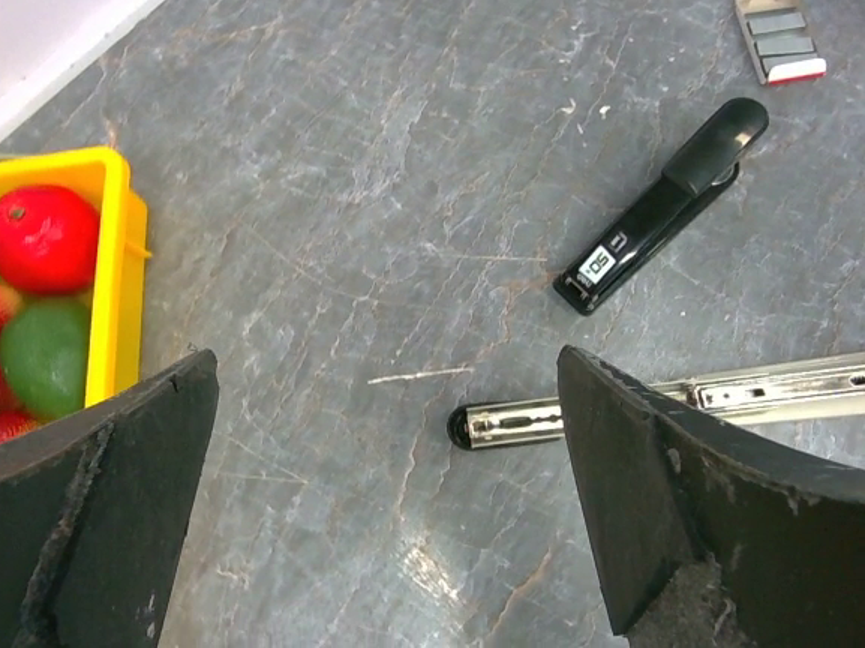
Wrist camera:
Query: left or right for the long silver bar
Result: Right.
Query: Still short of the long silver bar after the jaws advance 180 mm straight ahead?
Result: No.
